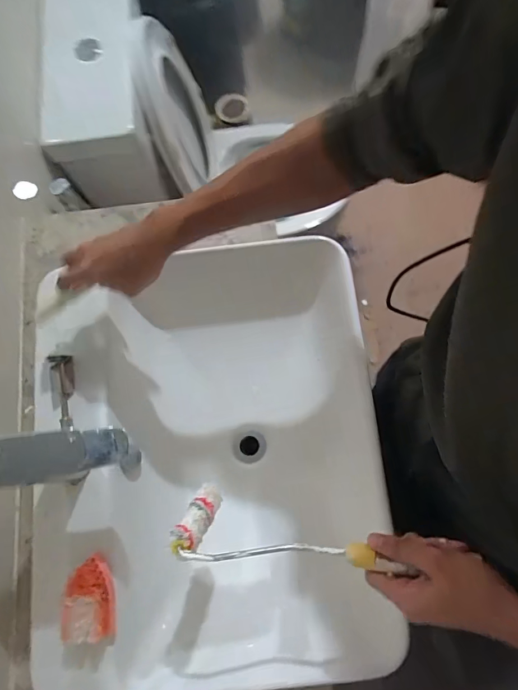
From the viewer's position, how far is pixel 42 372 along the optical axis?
562 millimetres

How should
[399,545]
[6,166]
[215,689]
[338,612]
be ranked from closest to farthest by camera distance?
[399,545] → [215,689] → [338,612] → [6,166]

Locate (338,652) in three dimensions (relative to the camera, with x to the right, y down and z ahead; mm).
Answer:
(99, 382, 456)

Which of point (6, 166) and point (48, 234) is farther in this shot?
point (6, 166)

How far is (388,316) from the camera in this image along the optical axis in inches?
56.69

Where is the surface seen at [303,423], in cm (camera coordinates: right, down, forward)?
(7.5, 13.1, 64.2)

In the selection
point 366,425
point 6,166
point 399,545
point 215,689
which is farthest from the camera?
point 6,166

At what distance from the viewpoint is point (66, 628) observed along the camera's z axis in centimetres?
44.5

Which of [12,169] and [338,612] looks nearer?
[338,612]

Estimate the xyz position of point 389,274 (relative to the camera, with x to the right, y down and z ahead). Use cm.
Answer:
(49.2, -25.8, 146.8)

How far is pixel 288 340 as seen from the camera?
63.7 cm

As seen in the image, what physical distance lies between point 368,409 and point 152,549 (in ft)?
1.255

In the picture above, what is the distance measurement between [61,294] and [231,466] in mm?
349

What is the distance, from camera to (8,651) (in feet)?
1.569

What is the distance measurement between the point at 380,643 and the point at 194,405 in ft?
1.351

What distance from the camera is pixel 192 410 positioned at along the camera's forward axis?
2.083ft

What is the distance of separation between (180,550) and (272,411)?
29.8 cm

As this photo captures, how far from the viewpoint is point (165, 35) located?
2.929 ft

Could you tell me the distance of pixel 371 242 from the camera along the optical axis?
1550mm

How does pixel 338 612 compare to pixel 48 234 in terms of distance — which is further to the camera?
pixel 48 234

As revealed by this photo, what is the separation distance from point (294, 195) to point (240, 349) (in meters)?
0.286

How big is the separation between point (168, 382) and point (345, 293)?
12.21 inches

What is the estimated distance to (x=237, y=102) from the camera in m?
1.282
